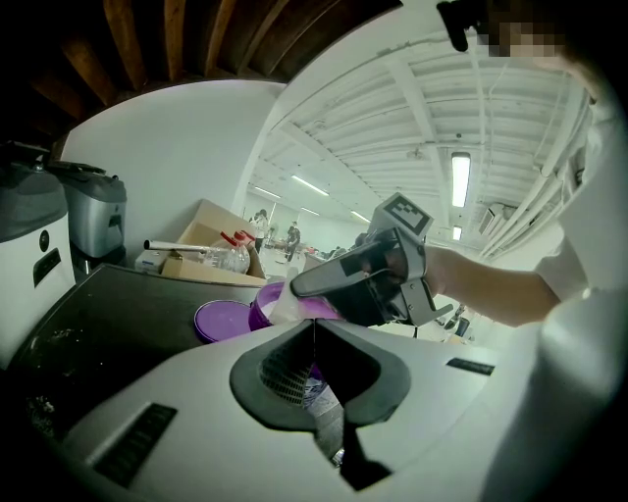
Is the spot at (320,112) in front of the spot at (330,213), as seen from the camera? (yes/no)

yes

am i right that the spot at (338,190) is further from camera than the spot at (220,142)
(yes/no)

yes

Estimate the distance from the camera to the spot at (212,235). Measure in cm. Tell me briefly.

Roughly 104.7 cm.

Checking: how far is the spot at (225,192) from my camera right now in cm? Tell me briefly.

116.4 cm or so.

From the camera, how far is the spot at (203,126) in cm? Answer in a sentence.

The depth is 83.2 cm.

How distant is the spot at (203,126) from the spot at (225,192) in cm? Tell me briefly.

59.9 cm

